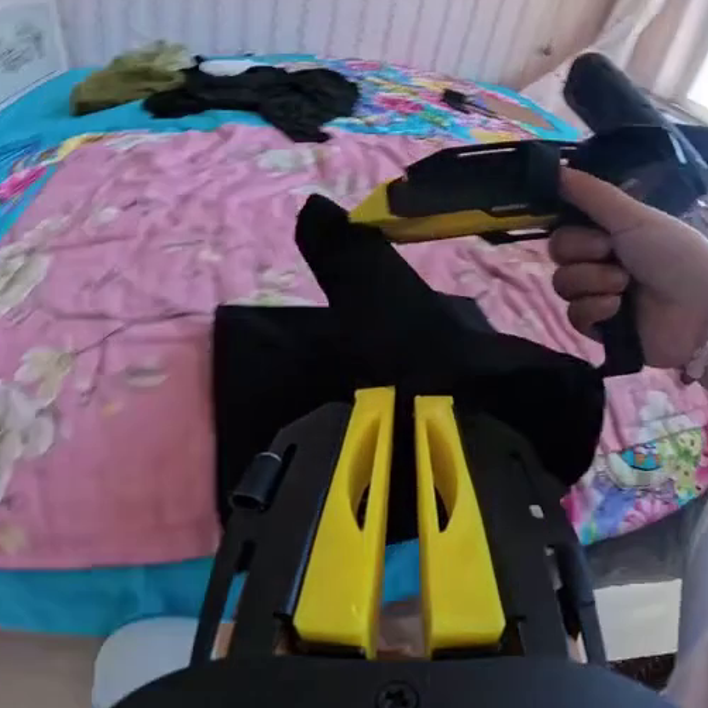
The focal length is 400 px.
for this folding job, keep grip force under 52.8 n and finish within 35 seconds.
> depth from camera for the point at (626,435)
45.0 centimeters
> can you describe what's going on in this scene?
a bed is covered with pink floral and bright blue bedding, and a black piece of clothing is laid out in the middle with more clothes piled near the back. a gripper with yellow jaws is in the foreground, and a person's hand on the right is holding another black and yellow gripper over the clothing.
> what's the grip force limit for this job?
the grip force should stay under 52.8 n.
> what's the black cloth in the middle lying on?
it's lying on the pink floral fabric spread over the bed.
